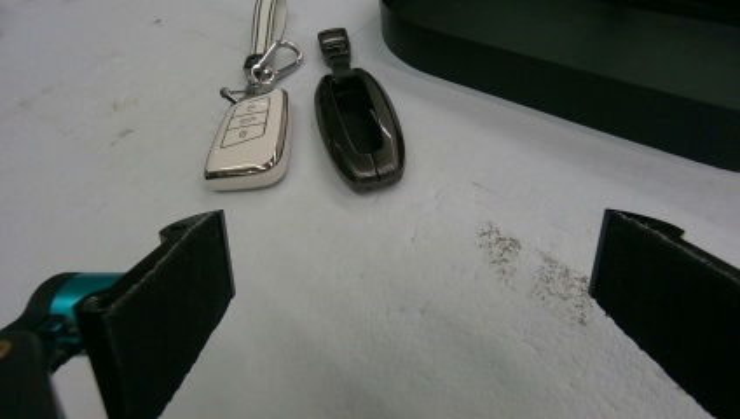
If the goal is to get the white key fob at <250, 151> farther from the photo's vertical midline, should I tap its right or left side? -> Right
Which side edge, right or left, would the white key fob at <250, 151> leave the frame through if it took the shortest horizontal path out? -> Left
